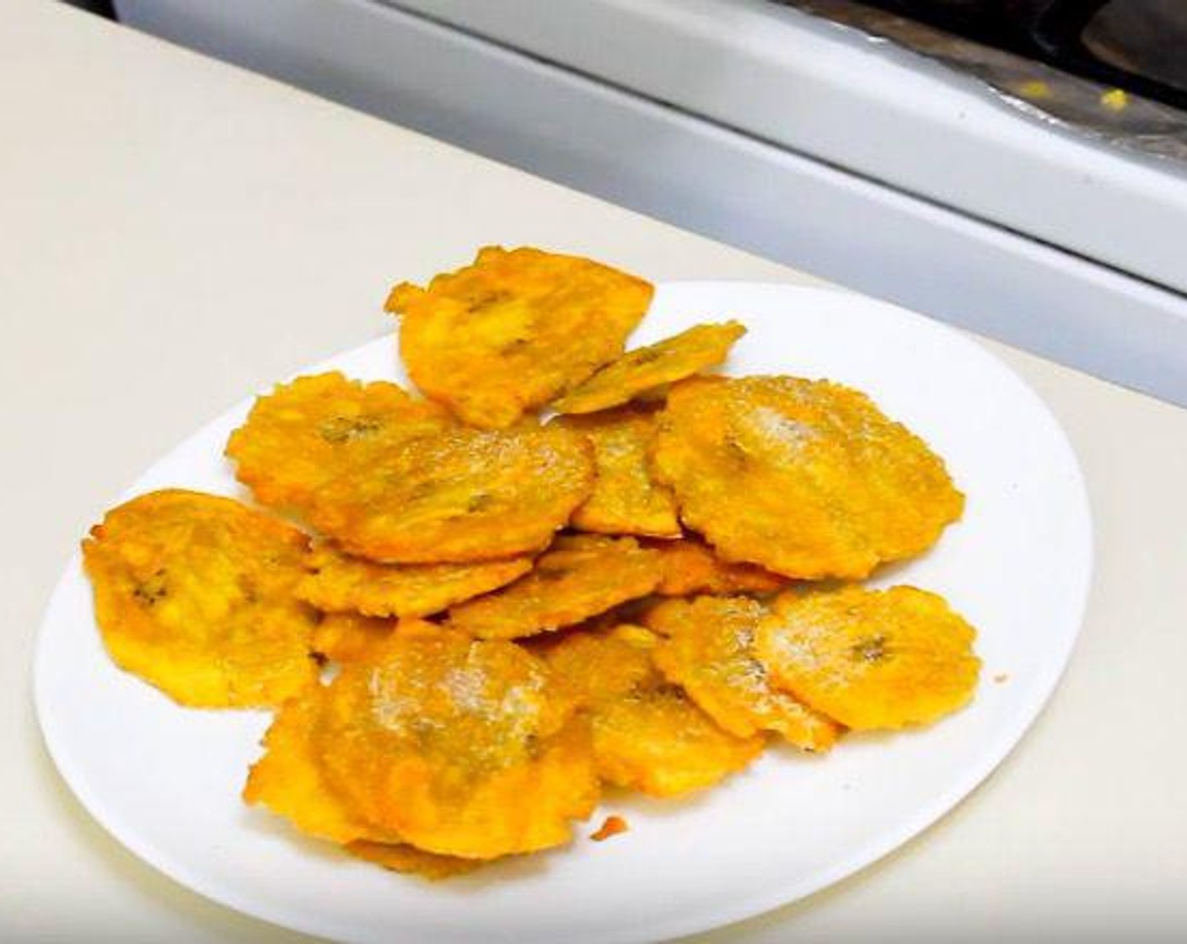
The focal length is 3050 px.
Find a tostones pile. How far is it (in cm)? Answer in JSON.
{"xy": [539, 575], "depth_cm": 72.7}
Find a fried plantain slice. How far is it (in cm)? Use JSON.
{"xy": [799, 476], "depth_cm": 74.3}
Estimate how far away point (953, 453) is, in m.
0.764
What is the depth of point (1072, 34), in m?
0.857
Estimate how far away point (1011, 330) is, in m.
0.865
